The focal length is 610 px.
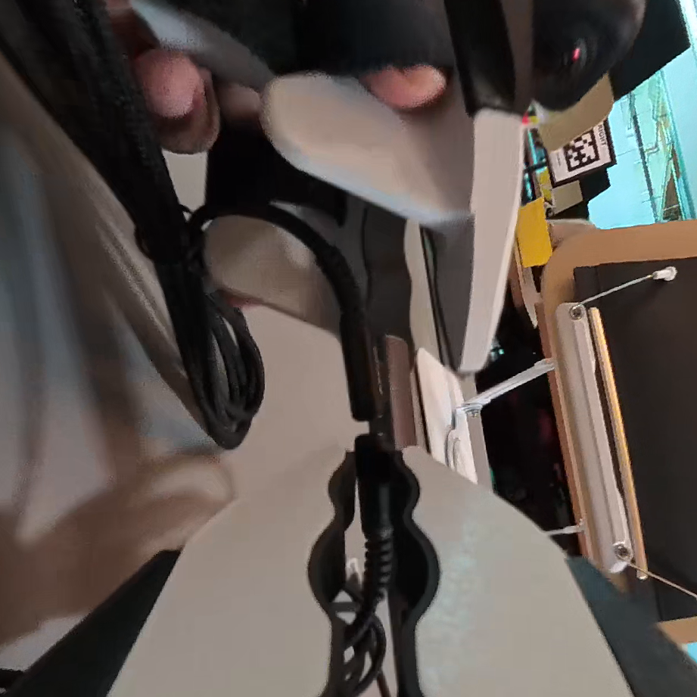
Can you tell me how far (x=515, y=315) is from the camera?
80.11 inches

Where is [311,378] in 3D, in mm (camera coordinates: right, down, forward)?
(-20, 21, 348)

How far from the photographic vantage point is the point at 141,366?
0.220m

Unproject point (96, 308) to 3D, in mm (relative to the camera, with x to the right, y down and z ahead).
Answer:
(-81, -10, 211)

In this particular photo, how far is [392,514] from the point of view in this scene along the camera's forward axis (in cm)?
12.6

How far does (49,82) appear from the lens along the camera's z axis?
132mm

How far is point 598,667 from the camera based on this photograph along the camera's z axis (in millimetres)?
69

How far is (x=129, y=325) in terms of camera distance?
0.222 meters

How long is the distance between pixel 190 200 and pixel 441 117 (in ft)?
0.521

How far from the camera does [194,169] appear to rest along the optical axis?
296 millimetres

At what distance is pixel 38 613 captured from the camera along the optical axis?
5.93 inches

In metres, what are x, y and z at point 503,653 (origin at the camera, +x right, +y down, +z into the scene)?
(0.020, 0.039, 0.071)

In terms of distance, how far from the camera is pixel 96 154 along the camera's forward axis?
0.143m
